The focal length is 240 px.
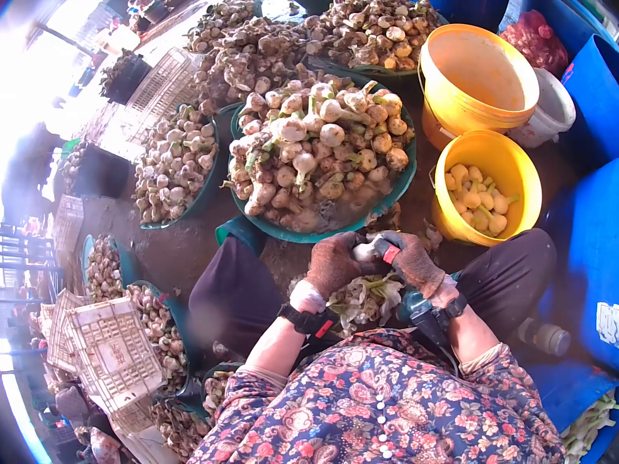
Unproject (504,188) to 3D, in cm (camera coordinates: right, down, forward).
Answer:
(53.2, -12.5, 48.7)

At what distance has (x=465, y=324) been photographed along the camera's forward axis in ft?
0.948

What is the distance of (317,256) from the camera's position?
1.279ft

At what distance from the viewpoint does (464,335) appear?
285 mm

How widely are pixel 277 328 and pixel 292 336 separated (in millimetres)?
28

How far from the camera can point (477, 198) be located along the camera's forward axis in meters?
0.507

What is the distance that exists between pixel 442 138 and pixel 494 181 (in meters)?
0.199

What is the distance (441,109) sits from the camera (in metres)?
0.467

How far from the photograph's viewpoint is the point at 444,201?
16.97 inches

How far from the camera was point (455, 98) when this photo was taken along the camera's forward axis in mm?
370

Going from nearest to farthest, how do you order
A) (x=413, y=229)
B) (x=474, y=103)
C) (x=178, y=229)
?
(x=474, y=103) < (x=413, y=229) < (x=178, y=229)

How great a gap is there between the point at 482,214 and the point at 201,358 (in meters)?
1.225

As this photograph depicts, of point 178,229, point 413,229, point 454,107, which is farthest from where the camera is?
point 178,229

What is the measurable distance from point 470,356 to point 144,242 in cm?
141.9

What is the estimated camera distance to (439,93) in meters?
0.414

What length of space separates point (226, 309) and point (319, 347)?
20.8 centimetres

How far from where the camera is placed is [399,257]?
1.127 ft

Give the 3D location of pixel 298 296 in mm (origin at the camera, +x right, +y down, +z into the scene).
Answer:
(-18, 102, 369)

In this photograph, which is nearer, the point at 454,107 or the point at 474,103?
the point at 474,103

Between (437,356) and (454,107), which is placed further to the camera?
(454,107)

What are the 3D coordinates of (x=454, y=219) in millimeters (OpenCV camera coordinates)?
(296, -27, 424)

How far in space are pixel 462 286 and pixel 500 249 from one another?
0.343 ft
